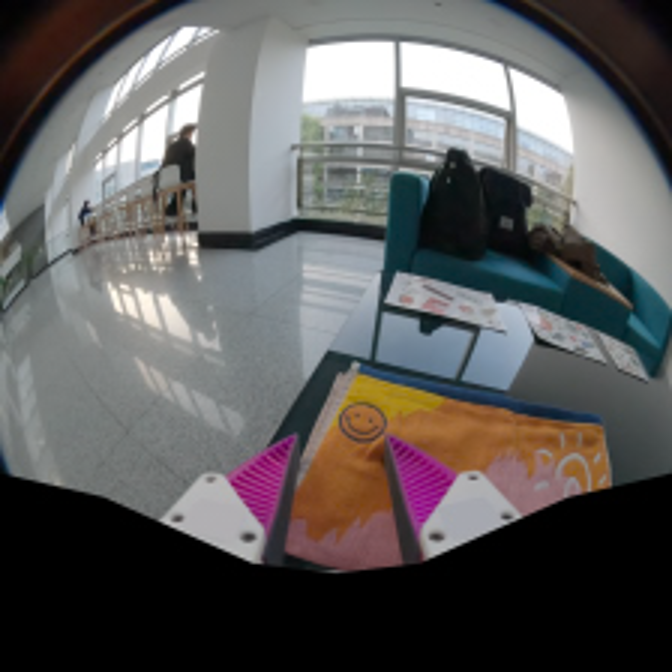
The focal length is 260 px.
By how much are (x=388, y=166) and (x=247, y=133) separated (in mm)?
1480

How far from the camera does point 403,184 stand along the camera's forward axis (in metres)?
0.710

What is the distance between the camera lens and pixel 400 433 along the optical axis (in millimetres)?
202

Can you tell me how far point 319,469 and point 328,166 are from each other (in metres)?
3.059

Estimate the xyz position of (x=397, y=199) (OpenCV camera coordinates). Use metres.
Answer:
(0.194, -0.433, 0.743)

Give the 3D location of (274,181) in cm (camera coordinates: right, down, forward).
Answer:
(-63.7, -157.7, 230.9)

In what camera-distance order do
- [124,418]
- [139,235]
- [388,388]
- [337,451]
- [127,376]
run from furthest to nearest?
[139,235], [127,376], [124,418], [388,388], [337,451]

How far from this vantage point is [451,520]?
0.066 meters

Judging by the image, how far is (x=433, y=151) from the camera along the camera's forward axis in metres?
2.077

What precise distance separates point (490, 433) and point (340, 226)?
281.4 cm

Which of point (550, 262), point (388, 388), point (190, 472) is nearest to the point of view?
point (388, 388)

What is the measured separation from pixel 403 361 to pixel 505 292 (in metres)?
0.678

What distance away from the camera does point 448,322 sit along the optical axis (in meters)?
0.377

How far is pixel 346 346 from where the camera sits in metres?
0.320

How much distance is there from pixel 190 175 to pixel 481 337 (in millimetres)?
3134

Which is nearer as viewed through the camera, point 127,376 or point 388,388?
point 388,388

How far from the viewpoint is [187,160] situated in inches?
80.55

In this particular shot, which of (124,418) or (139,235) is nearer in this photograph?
(124,418)

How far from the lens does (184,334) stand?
1.155 m

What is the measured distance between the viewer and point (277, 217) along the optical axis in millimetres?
2563

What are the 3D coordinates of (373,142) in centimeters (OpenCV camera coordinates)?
(39.5, -206.5, 223.0)

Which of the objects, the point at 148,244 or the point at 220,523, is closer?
the point at 220,523

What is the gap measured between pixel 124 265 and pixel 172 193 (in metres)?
1.142
